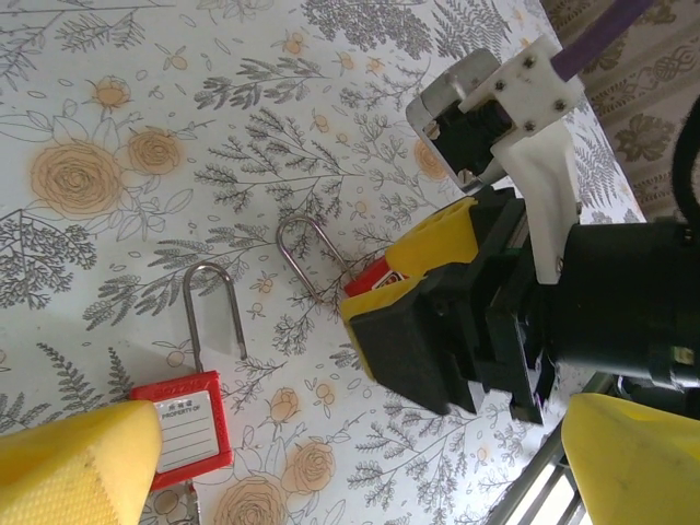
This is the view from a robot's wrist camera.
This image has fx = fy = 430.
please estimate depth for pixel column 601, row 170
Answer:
Estimated at 21.1 inches.
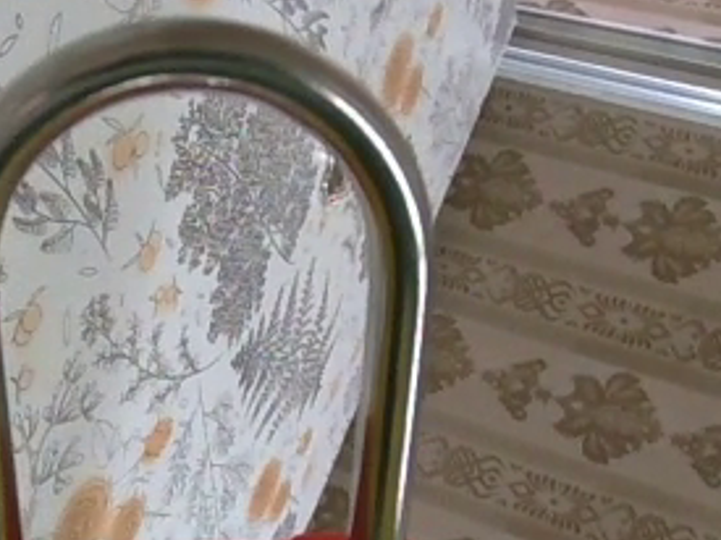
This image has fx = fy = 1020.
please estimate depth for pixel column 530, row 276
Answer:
Estimated at 31.6 inches.
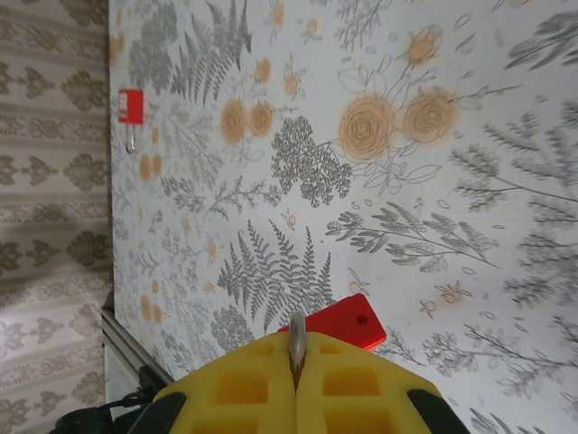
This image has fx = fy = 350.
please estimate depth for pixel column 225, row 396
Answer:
Estimated at 2.8 inches.
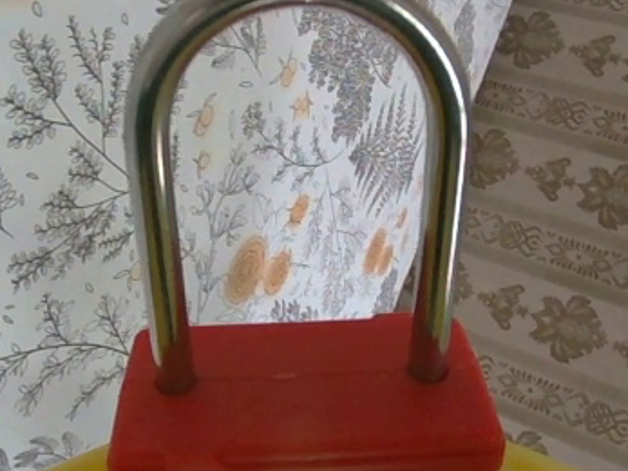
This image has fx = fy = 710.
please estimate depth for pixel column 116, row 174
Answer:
Estimated at 10.0 inches.
